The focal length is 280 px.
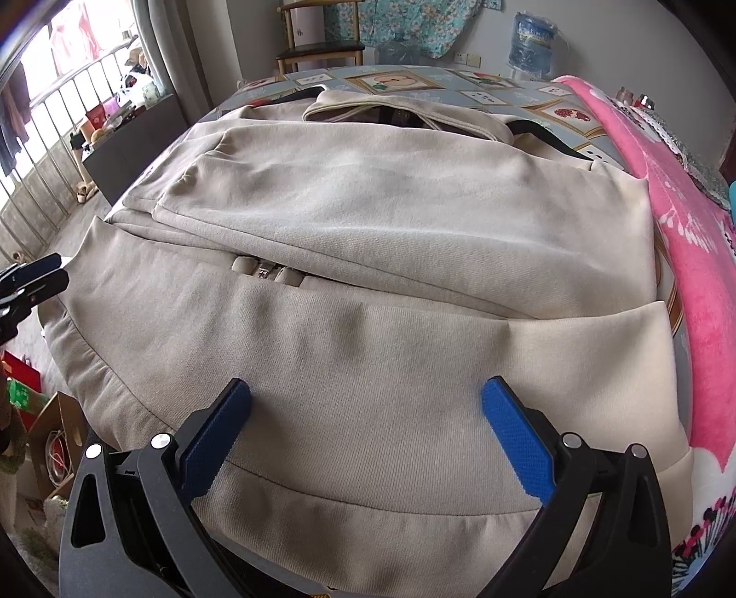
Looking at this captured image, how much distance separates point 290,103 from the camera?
27.3 cm

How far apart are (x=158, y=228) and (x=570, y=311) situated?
0.893ft

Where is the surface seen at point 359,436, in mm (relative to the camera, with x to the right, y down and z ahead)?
(-2, 50, 99)

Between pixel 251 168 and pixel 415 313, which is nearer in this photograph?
pixel 415 313

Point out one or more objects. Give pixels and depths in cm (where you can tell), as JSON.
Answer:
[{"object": "pink blanket", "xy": [689, 257]}, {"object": "large beige zip jacket", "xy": [368, 229], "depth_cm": 13.4}]

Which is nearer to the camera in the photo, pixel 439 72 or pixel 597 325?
pixel 597 325

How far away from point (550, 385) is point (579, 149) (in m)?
0.301

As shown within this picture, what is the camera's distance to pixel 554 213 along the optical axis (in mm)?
150

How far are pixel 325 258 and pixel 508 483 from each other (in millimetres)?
129

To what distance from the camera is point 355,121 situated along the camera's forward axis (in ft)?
0.751

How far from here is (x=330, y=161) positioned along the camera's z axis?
0.198 m

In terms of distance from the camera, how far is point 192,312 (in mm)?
129

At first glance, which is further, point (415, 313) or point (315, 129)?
point (315, 129)

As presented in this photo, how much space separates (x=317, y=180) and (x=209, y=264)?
9.4 cm

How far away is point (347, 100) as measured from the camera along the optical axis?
0.689 feet

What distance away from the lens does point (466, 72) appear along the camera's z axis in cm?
39.9

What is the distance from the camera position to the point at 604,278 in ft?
0.369

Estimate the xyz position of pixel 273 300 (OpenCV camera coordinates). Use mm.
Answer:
(-43, -2, 130)
